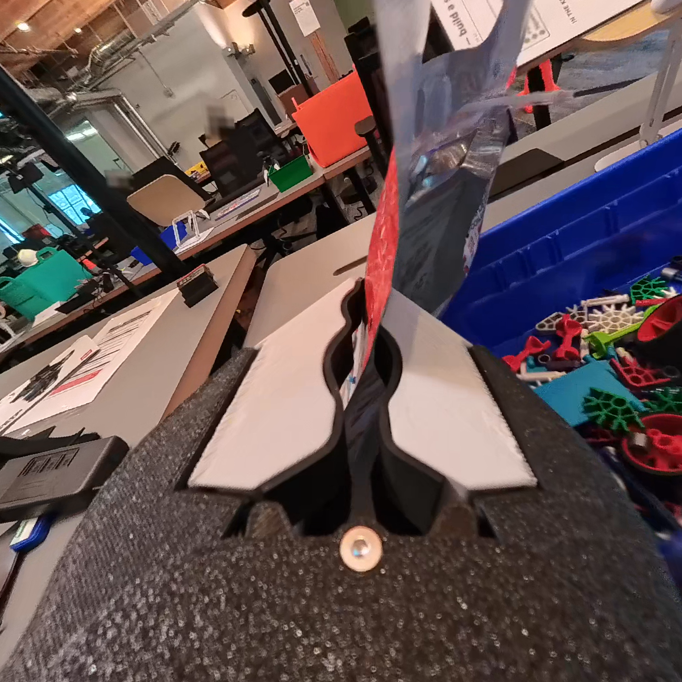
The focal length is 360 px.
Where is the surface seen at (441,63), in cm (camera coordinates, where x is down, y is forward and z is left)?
(-7.7, 9.3, -2.8)

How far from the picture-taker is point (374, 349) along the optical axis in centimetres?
10.9

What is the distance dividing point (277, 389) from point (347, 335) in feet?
0.086

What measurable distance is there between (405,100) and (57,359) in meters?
0.901

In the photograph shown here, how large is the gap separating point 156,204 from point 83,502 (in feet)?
6.244

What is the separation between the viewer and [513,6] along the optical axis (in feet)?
0.315

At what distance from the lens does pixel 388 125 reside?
49.53 inches

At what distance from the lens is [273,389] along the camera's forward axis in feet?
0.280

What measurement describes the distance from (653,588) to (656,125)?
491mm

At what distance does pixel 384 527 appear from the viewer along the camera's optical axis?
0.254 metres

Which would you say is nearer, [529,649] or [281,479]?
[529,649]

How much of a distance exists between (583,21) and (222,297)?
0.519 metres

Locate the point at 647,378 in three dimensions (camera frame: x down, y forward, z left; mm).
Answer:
(22, 206, -185)

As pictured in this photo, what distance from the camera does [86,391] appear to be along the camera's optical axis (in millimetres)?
558

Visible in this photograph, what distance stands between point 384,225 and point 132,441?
1.252ft

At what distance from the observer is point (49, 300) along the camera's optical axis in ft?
8.258

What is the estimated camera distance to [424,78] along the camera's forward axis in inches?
3.48

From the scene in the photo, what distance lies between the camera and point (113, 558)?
5.9 cm

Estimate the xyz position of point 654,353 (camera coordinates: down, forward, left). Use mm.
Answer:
(7, 207, -191)
